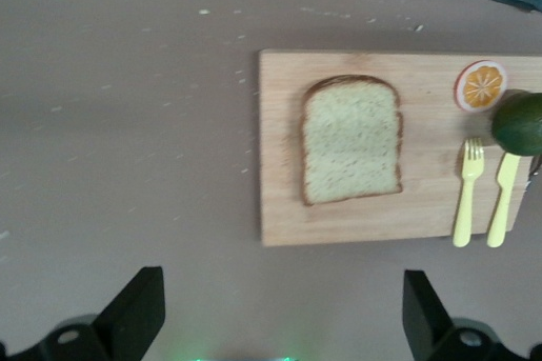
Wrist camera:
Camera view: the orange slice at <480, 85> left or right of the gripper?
right

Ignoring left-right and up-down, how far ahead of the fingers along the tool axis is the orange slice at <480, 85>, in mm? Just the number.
274

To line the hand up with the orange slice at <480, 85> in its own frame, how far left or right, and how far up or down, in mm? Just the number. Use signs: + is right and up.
189, 76

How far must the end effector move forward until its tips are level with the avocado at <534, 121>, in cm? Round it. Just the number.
24

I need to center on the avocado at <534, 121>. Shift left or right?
right

